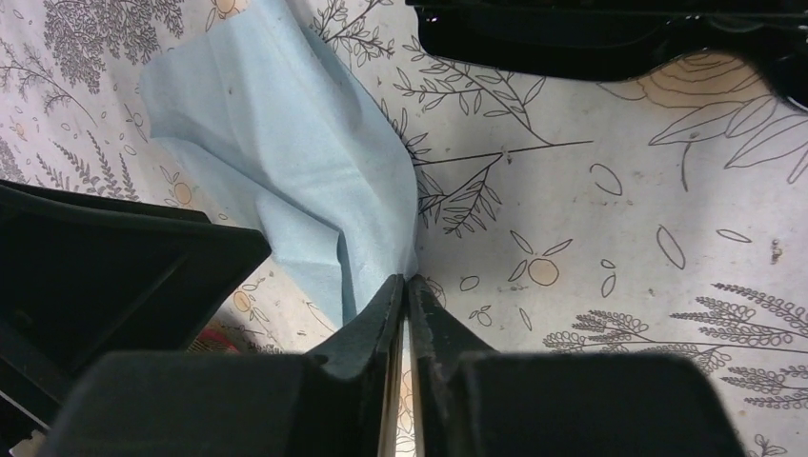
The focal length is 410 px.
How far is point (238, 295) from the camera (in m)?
0.21
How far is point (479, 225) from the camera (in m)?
0.13
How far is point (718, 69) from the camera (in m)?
0.09
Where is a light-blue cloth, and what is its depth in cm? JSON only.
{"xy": [271, 126], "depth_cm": 16.0}
